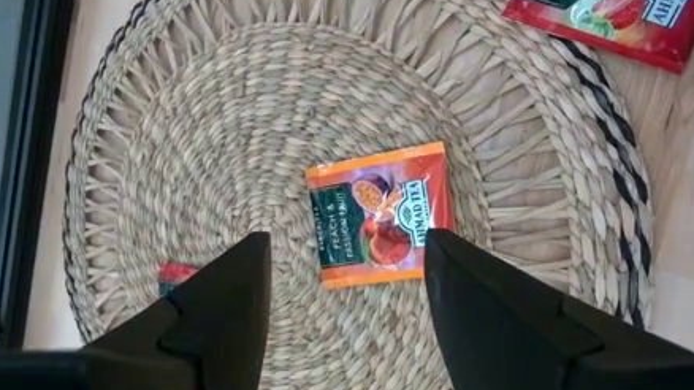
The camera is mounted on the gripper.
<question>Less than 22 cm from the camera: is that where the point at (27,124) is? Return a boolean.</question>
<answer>false</answer>
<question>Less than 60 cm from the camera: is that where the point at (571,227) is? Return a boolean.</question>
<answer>true</answer>
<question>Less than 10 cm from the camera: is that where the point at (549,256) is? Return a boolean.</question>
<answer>false</answer>
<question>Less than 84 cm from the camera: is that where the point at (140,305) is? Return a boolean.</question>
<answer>true</answer>
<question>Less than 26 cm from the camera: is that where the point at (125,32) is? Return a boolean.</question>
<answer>false</answer>
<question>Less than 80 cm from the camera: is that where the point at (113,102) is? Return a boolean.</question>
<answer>true</answer>
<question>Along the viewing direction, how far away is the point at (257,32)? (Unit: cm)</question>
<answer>29.0 cm</answer>
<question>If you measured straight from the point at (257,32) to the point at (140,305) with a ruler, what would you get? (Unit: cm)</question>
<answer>19.5 cm</answer>
